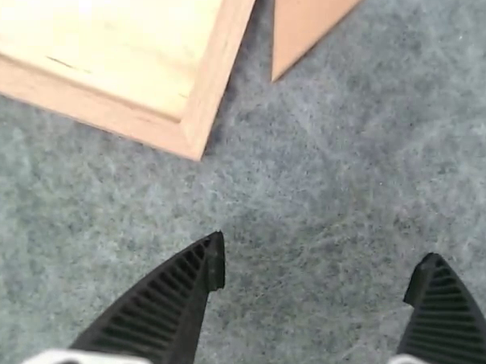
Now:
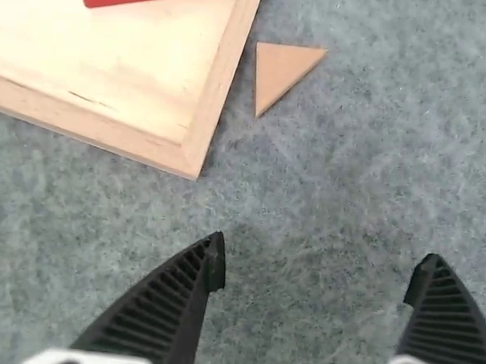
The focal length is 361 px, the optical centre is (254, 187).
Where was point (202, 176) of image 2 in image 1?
[206, 155]
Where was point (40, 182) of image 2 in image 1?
[25, 164]
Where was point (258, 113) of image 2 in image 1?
[275, 75]
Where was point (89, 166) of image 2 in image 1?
[78, 146]
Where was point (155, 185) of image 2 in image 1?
[153, 166]
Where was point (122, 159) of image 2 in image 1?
[114, 137]
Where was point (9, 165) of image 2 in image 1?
out of view
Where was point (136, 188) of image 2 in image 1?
[132, 170]
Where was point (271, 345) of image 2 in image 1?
[281, 339]
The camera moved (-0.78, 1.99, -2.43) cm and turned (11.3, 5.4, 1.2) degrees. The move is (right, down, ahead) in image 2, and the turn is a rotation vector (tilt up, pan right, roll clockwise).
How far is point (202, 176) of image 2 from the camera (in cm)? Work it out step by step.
In image 1: (206, 155)
Lens distortion: small
Without the rotation = (206, 155) rotated by (-11.3, -5.4, -1.2) degrees = (171, 228)
Shift in y = 228 - 176 = 52 px
Pixels from centre = 228 - 187 = 41 px
Depth = (focal length * move down - pixels from centre * move ahead) / shift = (361 * 1.99 - 41 * (-2.43)) / 52 = (718.39 - (-99.63)) / 52 = 818.02 / 52 = 15.7 cm
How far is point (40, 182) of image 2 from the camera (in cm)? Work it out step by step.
In image 1: (25, 164)
Lens distortion: small
Without the rotation = (25, 164) rotated by (-11.3, -5.4, -1.2) degrees = (-28, 242)
Shift in x = -28 - 40 = -68 px
Pixels from centre = -28 - 254 = -282 px
Depth = (focal length * move right - pixels from centre * move ahead) / shift = (361 * (-0.78) - (-282) * (-2.43)) / (-68) = (-281.58 - 685.26) / (-68) = -966.84 / (-68) = 14.2 cm
